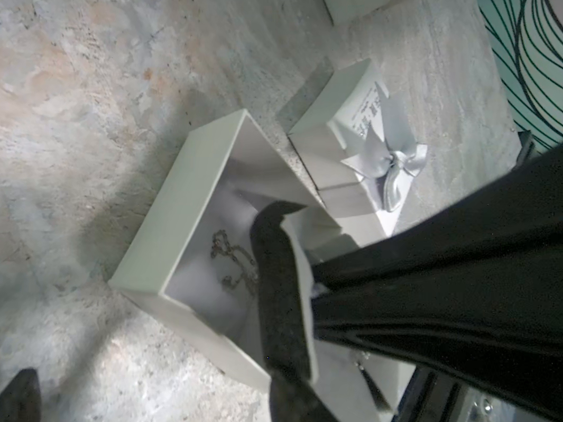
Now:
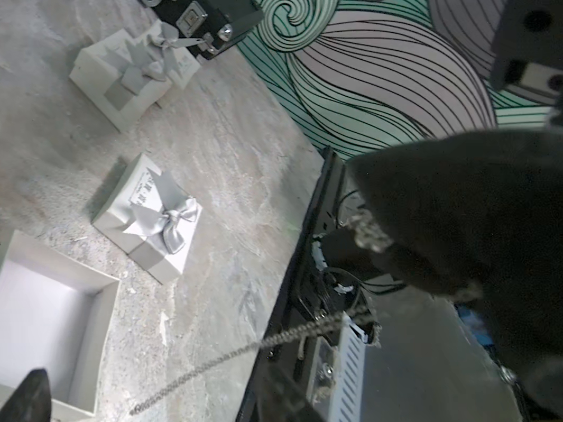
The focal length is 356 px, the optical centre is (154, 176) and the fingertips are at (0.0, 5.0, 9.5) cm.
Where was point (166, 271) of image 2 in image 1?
[368, 230]
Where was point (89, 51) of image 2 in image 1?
out of view
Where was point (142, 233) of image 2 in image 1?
[360, 170]
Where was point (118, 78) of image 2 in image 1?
out of view
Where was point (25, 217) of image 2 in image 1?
[221, 98]
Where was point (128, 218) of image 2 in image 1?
[347, 143]
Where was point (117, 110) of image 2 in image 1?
out of view
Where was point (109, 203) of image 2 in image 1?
[318, 114]
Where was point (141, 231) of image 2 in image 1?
[360, 168]
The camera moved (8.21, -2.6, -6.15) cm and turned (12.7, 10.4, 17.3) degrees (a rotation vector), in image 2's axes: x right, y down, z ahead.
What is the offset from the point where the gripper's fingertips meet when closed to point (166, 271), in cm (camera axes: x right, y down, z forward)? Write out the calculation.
Same point in image 1: (368, 230)
Lens distortion: small
Corrected for the turn = (368, 230) rotated by (-12.7, -10.4, -17.3) degrees = (312, 250)
Disparity in x = 312 - 166 = 146 px
Pixels from centre = 312 - 154 = 158 px
Depth = (focal length × move right - pixels from centre × move ahead) / disparity = (356 × 8.21 - 158 × (-6.15)) / 146 = (2922.76 - (-971.7)) / 146 = 3894.46 / 146 = 26.7 cm
Right of the camera ≈ 0.9 cm
Down from the camera ≈ 6.7 cm
Offset = (right, down, depth) - fingertips = (0.9, 6.7, 26.7) - (0.0, 5.0, 9.5) = (0.9, 1.7, 17.2) cm
Between the fingers? no
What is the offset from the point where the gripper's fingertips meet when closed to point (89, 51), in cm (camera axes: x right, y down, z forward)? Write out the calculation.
Same point in image 1: out of view, so can't triangulate
Depth by eye ≈ 31.0 cm
Right of the camera ≈ -5.7 cm
Down from the camera ≈ -10.2 cm
Offset = (right, down, depth) - fingertips = (-5.7, -10.2, 31.0) - (0.0, 5.0, 9.5) = (-5.7, -15.2, 21.5) cm
Between the fingers? no
